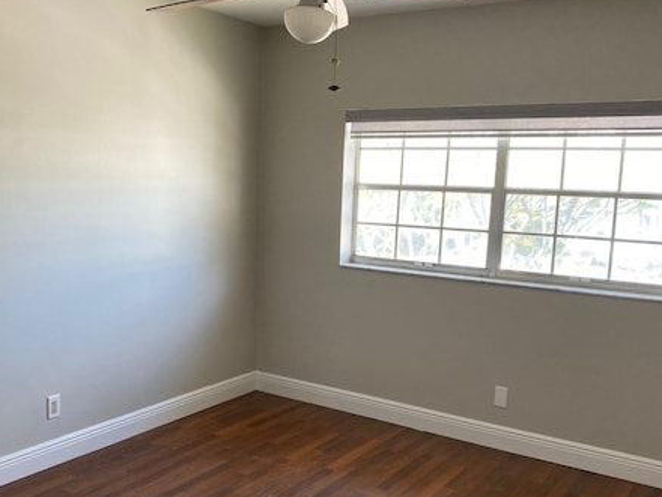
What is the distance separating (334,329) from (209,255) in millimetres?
968

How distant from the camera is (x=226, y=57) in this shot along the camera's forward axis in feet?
14.6

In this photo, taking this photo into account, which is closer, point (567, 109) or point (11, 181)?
point (11, 181)

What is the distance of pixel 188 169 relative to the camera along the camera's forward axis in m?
4.22

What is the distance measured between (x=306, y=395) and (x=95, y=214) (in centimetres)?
200

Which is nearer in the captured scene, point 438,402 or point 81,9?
point 81,9

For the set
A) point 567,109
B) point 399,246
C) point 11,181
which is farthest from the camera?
point 399,246

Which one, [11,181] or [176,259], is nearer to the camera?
[11,181]

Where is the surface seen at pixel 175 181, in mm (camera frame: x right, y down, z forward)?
(-934, -400, 4124)

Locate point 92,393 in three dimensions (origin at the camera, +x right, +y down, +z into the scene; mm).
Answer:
(-1316, 800, 3696)

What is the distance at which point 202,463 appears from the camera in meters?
3.64

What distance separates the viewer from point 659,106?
3.58 m

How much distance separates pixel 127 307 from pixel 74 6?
160 centimetres

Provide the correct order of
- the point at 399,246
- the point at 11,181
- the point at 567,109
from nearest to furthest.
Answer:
the point at 11,181
the point at 567,109
the point at 399,246

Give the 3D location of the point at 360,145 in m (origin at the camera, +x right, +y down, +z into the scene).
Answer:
(0.18, -0.66, 4.57)

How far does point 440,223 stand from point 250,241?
1331 mm

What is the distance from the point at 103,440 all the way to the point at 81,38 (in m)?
2.15

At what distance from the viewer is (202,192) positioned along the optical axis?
14.2 feet

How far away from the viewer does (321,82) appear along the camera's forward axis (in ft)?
14.9

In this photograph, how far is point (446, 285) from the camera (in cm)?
422

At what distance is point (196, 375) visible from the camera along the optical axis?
14.6ft

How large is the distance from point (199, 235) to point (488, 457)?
7.16 feet

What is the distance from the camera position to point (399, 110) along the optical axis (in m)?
4.26
